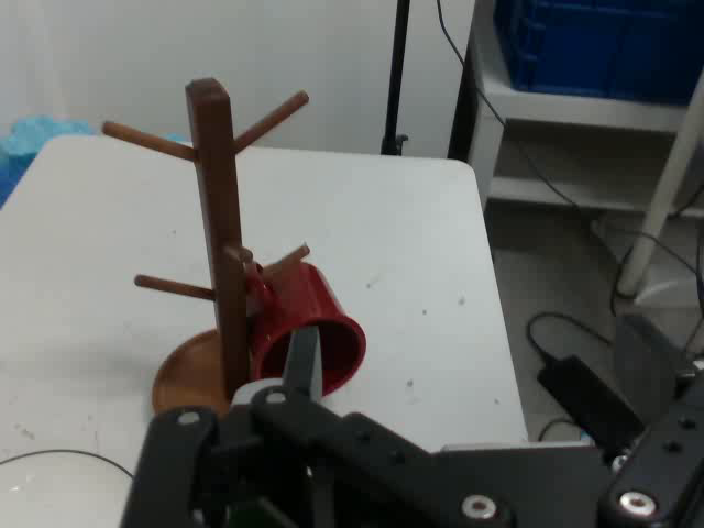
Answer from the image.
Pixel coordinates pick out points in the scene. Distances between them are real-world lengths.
- If I drew a straight line from pixel 268,286 to pixel 536,428, how long would it be?
- 3.0 ft
- Depth to pixel 569,62, please.
- 4.2 ft
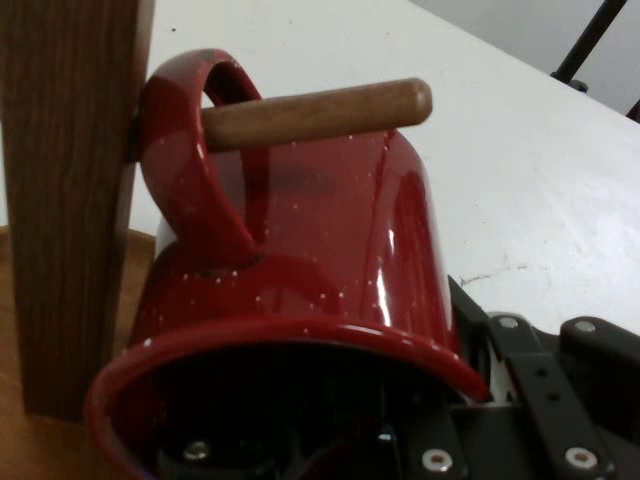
- If I drew a straight line from pixel 171,68 to pixel 282,112, how long would it be?
- 0.1 ft
- Depth to pixel 282,112, please.
- 0.4 ft
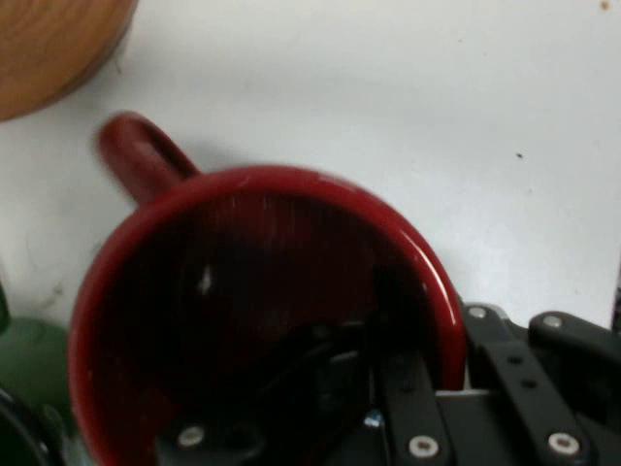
- If I drew a straight line from pixel 204,116 to pixel 447,57, how long would it be?
- 0.3 ft
- Depth to pixel 204,116, please.
- 0.8 ft
